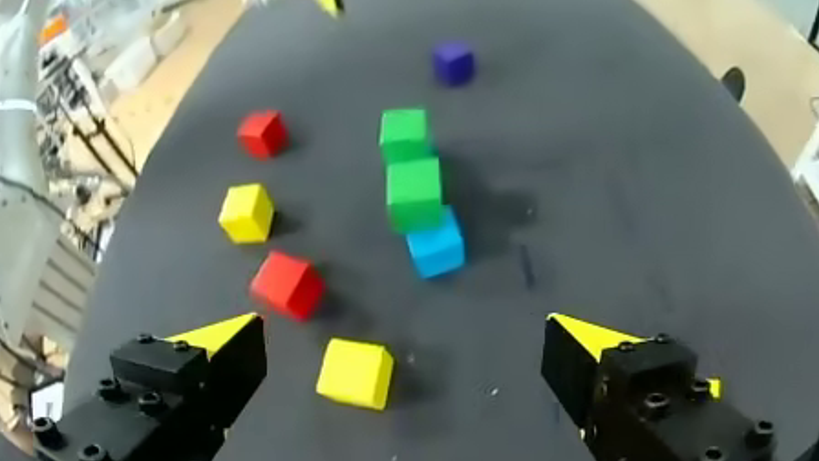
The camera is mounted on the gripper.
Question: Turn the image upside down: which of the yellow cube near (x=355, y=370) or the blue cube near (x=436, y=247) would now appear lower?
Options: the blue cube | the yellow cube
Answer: the blue cube

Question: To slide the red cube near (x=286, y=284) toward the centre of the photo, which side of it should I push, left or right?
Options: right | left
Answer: left

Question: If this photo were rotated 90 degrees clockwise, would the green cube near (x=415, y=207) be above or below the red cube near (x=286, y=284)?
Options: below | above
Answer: below

